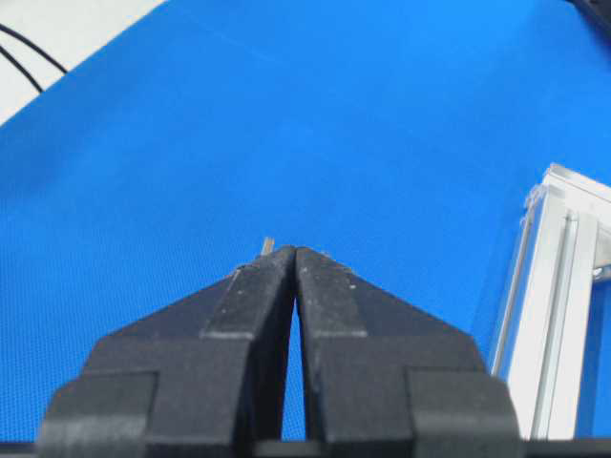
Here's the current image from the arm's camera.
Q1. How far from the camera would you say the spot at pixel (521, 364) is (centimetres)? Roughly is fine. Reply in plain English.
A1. Estimated at 24 cm.

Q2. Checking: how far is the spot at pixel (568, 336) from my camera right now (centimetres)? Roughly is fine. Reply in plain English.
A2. 25 cm, roughly.

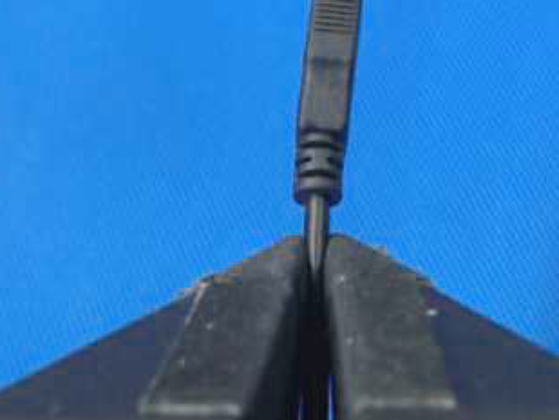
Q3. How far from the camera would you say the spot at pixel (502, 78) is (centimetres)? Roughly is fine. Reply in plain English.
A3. Estimated at 26 cm.

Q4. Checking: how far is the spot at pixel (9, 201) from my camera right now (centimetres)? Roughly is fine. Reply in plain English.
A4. 26 cm, roughly.

